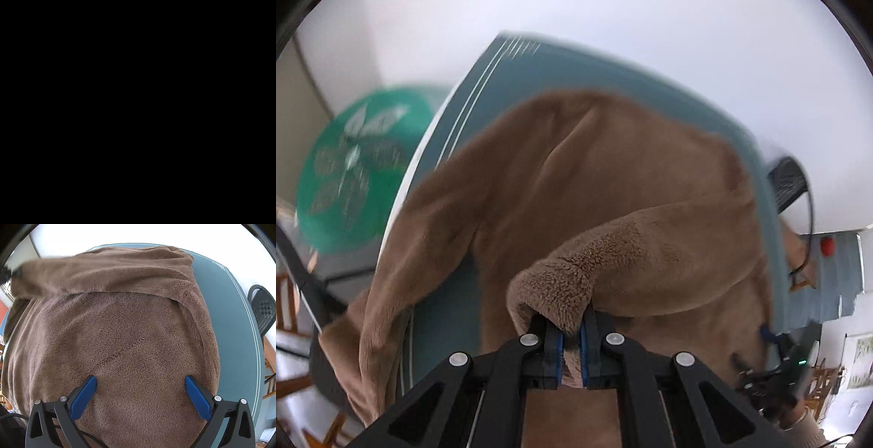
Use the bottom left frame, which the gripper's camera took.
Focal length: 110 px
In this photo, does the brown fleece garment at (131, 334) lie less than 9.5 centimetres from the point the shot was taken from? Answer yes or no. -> no
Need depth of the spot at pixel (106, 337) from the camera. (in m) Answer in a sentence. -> The distance between the lens and the spot at pixel (106, 337) is 0.135 metres.
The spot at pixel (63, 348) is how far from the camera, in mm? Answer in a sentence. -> From the lens, the spot at pixel (63, 348) is about 132 millimetres away.
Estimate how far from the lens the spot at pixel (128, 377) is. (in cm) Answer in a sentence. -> Relative to the camera, the spot at pixel (128, 377) sits at a depth of 11.9 centimetres.
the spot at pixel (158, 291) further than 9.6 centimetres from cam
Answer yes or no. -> yes
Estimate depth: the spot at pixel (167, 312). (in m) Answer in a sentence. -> The spot at pixel (167, 312) is at a depth of 0.138 metres.
